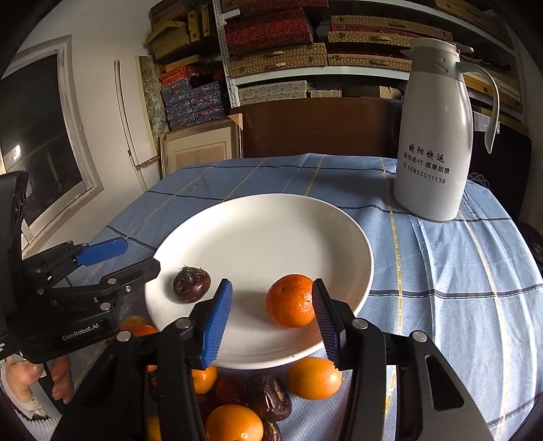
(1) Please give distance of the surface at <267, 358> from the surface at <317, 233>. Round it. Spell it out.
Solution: Eighteen centimetres
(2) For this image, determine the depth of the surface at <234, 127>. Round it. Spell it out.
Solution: One hundred five centimetres
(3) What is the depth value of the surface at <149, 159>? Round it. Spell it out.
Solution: One hundred twenty-four centimetres
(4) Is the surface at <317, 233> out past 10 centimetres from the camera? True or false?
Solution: True
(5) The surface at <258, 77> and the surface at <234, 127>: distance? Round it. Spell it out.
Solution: Thirty-two centimetres
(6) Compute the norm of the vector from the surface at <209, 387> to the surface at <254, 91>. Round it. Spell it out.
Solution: One hundred twenty-seven centimetres
